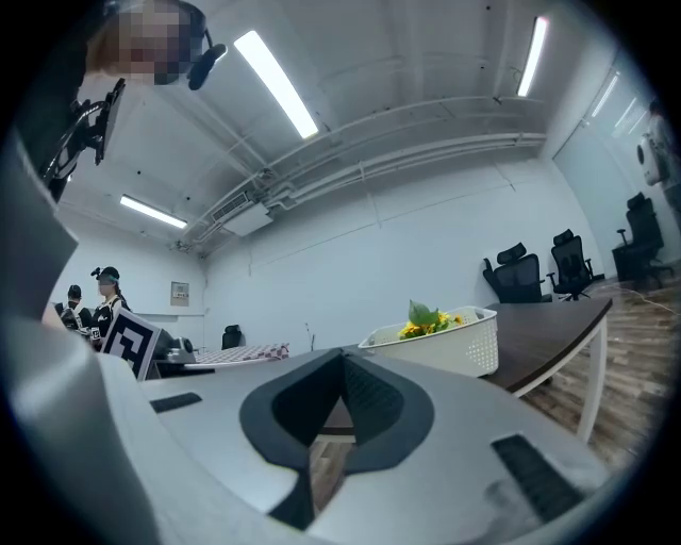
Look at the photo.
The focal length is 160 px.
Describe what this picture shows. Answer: A fisheye view from a gripper shows a white-walled room with a basket holding yellow flowers and green leaves on a dark table, black office chairs, and a few people around the edges.
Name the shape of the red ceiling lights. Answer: The ceiling lights are white, and they're long and rectangular.
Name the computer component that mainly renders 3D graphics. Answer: The graphics processing unit (GPU).
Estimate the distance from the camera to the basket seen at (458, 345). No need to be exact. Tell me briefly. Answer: Estimated at 0.3 metres.
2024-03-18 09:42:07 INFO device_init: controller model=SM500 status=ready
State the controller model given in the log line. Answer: The controller model is SM500.
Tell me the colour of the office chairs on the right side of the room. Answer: The office chairs are black.
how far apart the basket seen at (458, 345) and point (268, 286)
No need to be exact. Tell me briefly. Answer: Roughly 2.9 metres in a straight line.
